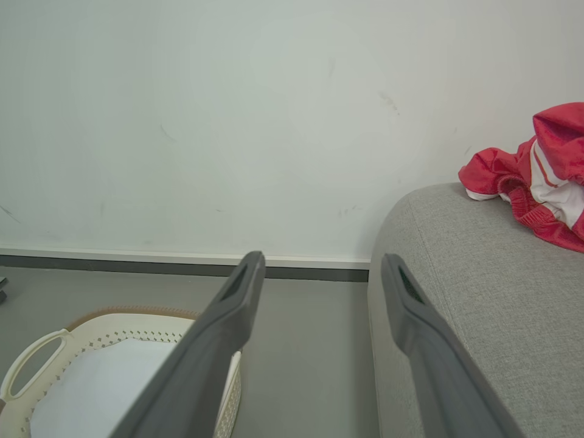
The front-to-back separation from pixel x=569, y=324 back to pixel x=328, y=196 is 0.447m.
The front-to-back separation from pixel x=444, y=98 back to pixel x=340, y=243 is 0.191m.
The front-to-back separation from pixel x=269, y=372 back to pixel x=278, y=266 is 0.185m.
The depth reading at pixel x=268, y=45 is 0.517m.
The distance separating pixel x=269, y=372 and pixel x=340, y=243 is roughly 0.319m.
